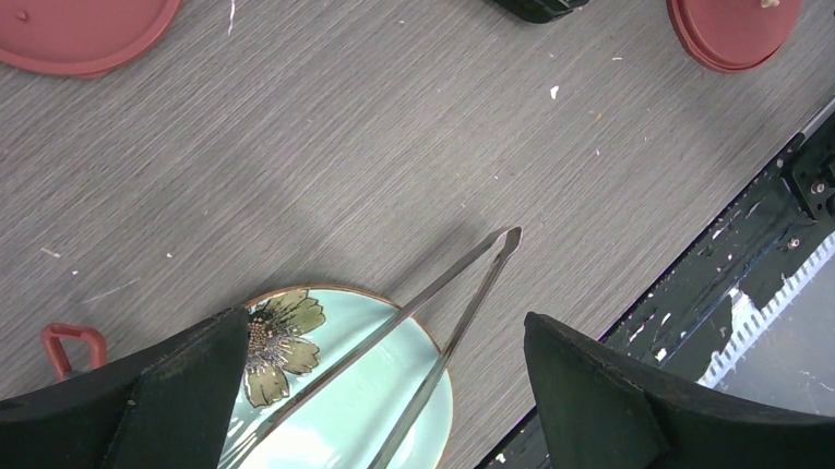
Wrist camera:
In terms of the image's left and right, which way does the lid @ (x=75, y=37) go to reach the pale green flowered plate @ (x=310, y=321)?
Right

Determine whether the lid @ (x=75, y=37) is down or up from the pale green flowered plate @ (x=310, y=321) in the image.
Up

